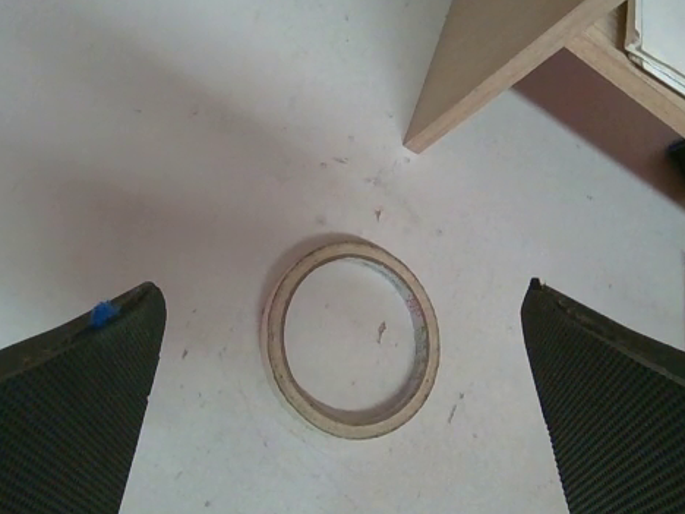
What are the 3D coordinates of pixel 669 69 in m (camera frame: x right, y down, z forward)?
(0.137, -0.078, 0.233)

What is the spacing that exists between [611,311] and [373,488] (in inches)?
7.95

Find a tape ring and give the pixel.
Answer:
(352,339)

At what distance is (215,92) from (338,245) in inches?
3.87

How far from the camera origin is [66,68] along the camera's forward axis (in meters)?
0.255

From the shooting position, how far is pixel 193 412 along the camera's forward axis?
0.794 ft

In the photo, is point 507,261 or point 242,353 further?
point 507,261

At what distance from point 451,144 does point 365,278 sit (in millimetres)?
110

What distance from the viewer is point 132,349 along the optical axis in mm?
129

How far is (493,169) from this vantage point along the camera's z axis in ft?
1.174

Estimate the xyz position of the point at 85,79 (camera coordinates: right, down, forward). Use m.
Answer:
(-0.117, -0.081, 0.258)

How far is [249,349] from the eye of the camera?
25.9 centimetres

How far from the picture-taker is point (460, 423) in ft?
0.977

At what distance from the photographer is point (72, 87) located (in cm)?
25.4

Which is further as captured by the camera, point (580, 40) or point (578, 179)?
point (578, 179)

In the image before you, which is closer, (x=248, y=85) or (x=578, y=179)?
(x=248, y=85)

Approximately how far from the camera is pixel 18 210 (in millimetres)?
232
